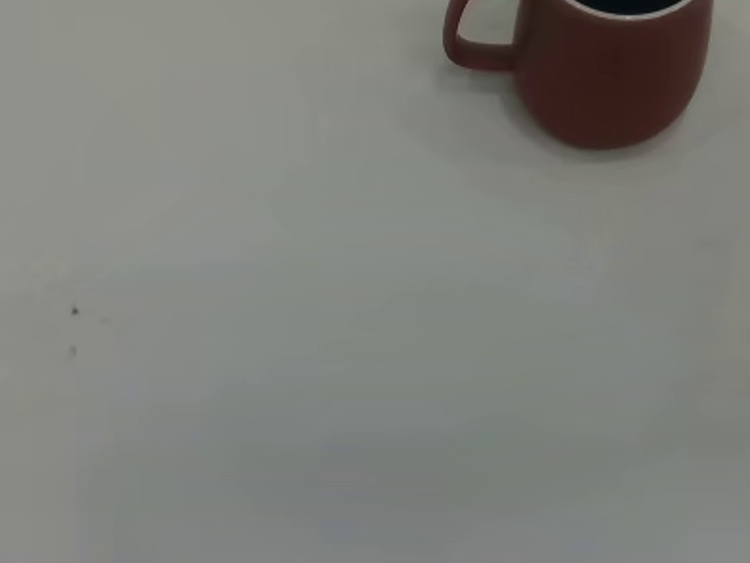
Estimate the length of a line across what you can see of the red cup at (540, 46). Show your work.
Actual size ≈ 12.9 cm
Edges: (443, 46), (707, 46)
Size in pixels = 707 - 443 = 264 px
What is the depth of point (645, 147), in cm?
57.7
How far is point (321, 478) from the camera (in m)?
0.51
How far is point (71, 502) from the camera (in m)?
0.50
